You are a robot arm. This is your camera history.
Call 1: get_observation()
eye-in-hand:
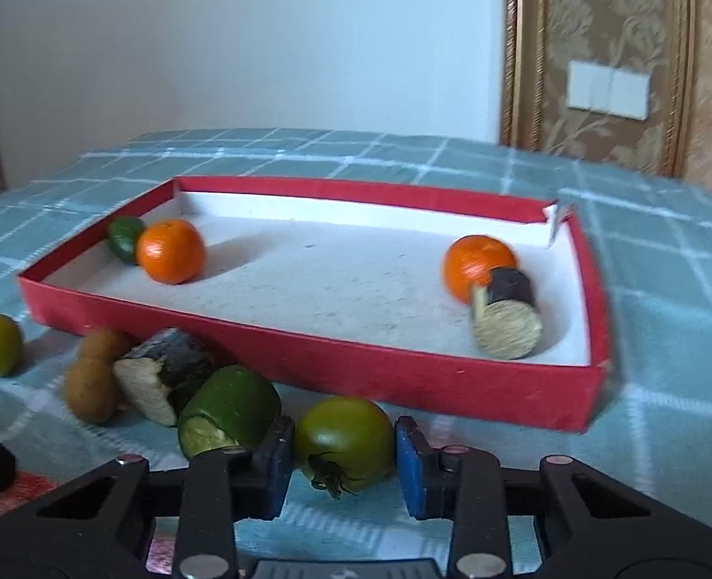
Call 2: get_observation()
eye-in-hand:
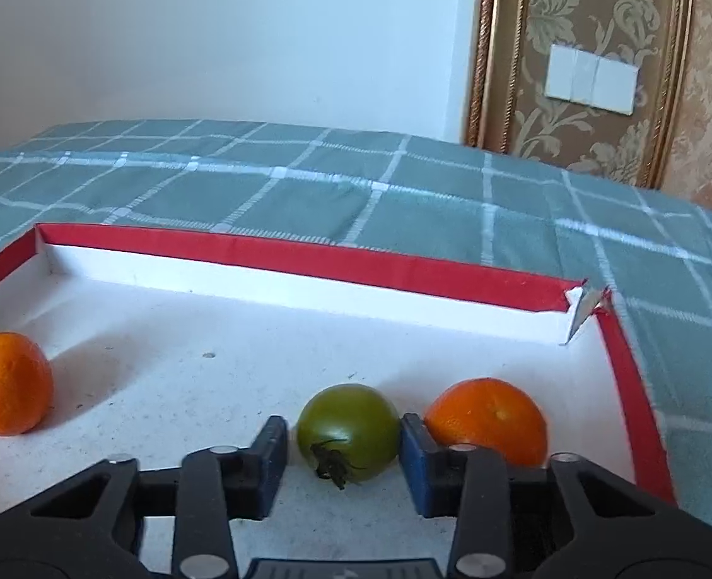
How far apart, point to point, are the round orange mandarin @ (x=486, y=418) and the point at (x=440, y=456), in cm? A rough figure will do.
Estimated: 5 centimetres.

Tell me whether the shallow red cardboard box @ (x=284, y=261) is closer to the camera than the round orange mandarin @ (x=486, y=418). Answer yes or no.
No

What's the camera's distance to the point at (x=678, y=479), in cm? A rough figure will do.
I'd estimate 16 centimetres.

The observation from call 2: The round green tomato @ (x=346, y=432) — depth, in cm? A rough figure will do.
The camera is 12 centimetres from the round green tomato @ (x=346, y=432).

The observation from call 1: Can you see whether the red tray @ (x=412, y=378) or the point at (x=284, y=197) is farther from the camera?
It would be the point at (x=284, y=197).

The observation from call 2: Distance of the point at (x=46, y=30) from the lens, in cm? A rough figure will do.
Somewhere near 65 centimetres.

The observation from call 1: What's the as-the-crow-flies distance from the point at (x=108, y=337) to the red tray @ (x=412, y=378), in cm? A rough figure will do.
That's roughly 14 centimetres.

